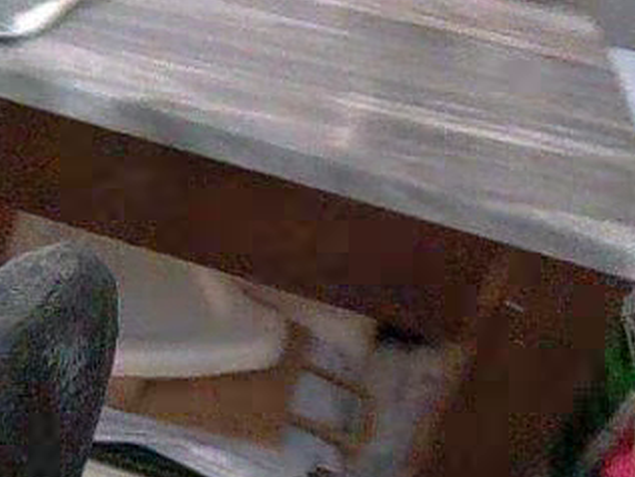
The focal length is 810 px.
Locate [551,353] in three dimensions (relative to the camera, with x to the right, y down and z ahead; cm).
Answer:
(10.4, 5.1, 35.8)

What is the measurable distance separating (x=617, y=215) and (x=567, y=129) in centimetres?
8.8

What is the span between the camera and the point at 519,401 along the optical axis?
38.0 centimetres

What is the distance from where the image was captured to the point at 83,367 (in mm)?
89

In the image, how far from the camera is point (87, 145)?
1.123 feet

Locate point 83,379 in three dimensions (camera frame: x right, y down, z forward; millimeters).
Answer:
(-26, 15, 88)

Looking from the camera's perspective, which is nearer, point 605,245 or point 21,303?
point 21,303

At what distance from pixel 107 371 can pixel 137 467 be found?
2.450 feet

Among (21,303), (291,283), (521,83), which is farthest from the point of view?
(521,83)

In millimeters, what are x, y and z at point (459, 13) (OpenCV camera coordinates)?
(99, -158, 564)

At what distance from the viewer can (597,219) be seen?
0.33m

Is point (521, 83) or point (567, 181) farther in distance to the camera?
point (521, 83)

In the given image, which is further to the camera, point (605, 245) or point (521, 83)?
point (521, 83)

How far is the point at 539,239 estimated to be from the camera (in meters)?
0.32

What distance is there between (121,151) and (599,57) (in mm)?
361

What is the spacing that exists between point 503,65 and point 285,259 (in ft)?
0.67

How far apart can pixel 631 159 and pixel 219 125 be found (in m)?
0.21

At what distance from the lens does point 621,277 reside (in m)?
0.32

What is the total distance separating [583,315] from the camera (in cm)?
34.0

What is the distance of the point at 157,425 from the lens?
2.571ft

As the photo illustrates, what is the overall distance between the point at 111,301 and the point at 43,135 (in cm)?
26.8

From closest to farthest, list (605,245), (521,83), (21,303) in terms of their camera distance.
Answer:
(21,303) < (605,245) < (521,83)

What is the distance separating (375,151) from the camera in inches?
13.09
